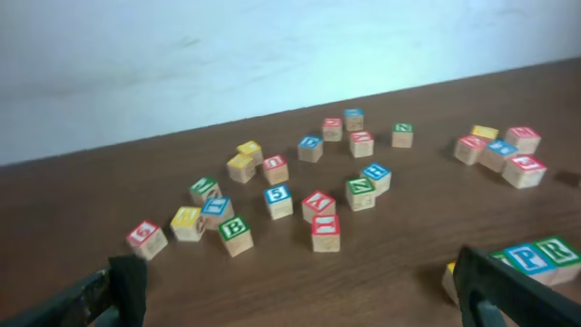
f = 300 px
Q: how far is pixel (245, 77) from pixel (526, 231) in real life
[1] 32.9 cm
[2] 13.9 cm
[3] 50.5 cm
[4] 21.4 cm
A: [3]
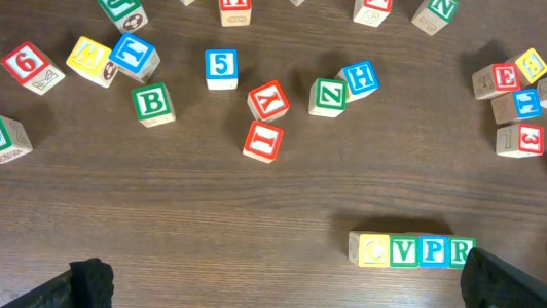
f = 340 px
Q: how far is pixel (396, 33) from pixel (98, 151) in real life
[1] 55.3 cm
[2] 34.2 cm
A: [2]
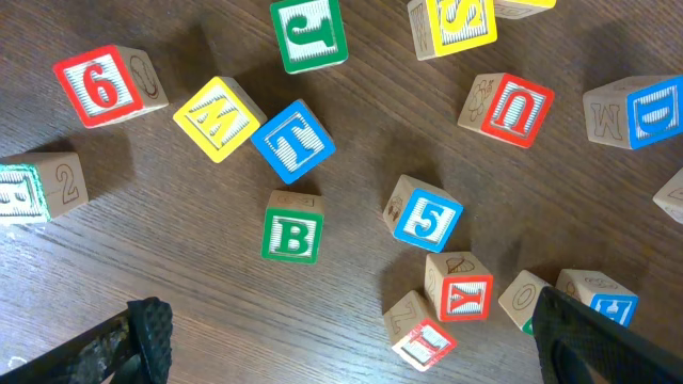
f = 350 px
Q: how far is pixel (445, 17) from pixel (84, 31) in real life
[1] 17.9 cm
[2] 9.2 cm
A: [1]
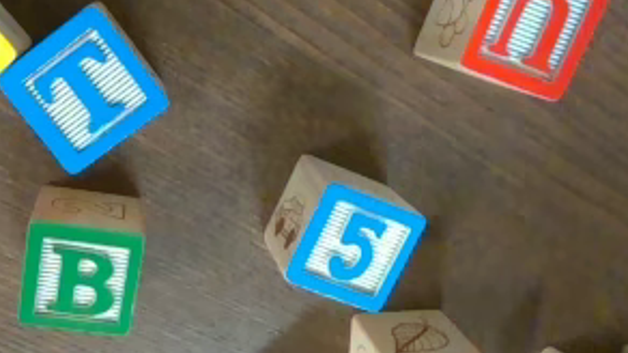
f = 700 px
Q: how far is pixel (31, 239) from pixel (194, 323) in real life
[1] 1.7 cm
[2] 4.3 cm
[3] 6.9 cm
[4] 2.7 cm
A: [3]
